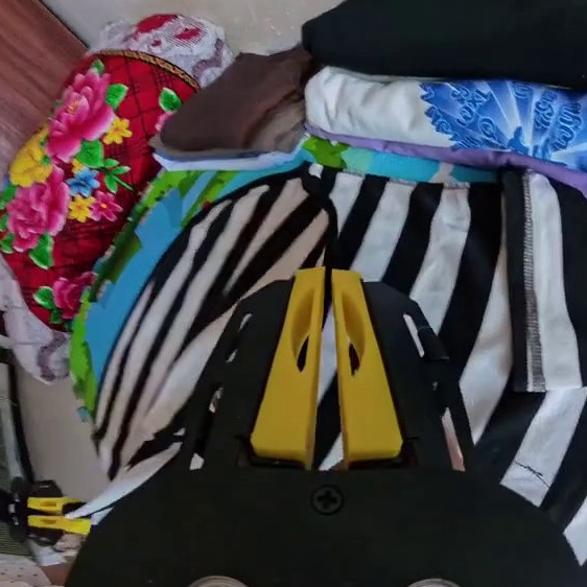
Estimate the extra distance from the camera to the surface at (x=111, y=147) compared with the surface at (x=175, y=282). No need to be exact. Reply in plain English. Depth difference is 0.15 m.
What's the 3D distance the surface at (x=175, y=282) to the surface at (x=106, y=239)? No need to be exact. Reply in plain English. Best guess: 0.35 m.
Distance of the surface at (x=516, y=217) from camera < 0.12 m? no
Depth to the surface at (x=106, y=239), please. No need to be exact. Reply in plain English. Around 0.64 m.
nearer the camera? the surface at (x=178, y=327) or the surface at (x=332, y=492)
Reply in plain English. Pretty sure it's the surface at (x=332, y=492).
Say the depth of the surface at (x=90, y=309). No need to be exact. Reply in plain English. Estimated at 0.62 m.
